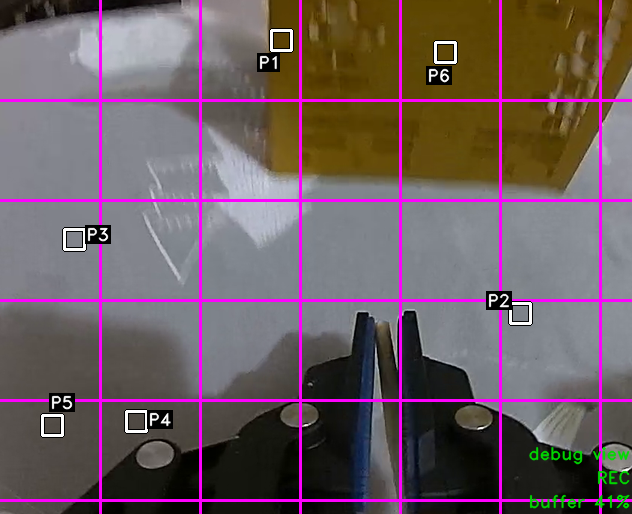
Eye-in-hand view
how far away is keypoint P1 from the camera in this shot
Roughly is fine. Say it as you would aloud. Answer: fifteen centimetres
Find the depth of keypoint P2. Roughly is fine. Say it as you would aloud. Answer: seventeen centimetres
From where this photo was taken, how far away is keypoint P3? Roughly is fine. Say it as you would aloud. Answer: eighteen centimetres
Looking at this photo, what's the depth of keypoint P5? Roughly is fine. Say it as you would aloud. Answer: fourteen centimetres
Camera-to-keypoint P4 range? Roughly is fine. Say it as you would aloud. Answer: fourteen centimetres
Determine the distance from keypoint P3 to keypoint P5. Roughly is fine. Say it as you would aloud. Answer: eight centimetres
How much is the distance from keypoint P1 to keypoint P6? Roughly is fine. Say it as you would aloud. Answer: six centimetres
